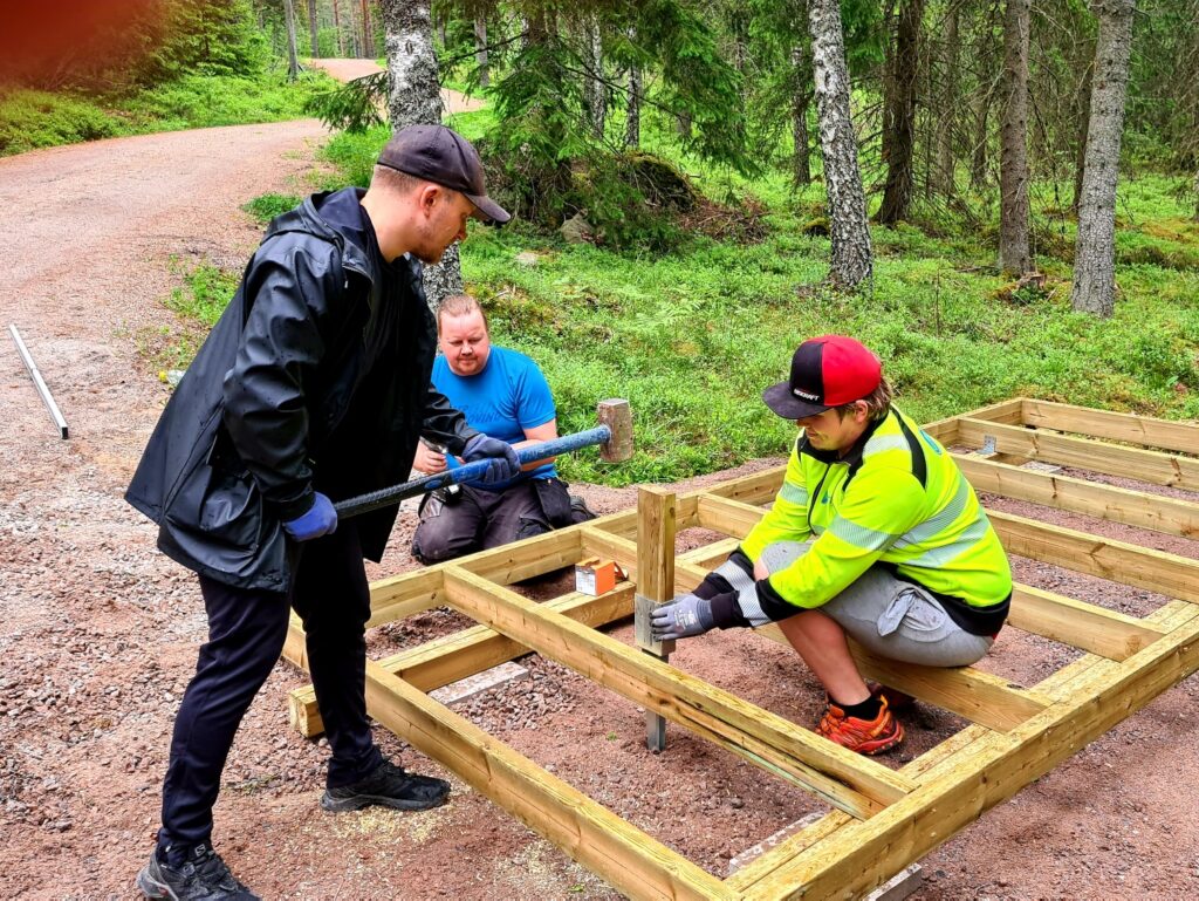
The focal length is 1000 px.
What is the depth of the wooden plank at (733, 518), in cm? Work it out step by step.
Opposite edges: (697, 500), (761, 517)
True size ≈ 33.4 cm
Apparent size = sqrt((761 - 697)^2 + (517 - 500)^2) = 66 px
Depth = focal length * true size / apparent size = 1000 * 33.4 / 66 = 506.1 cm
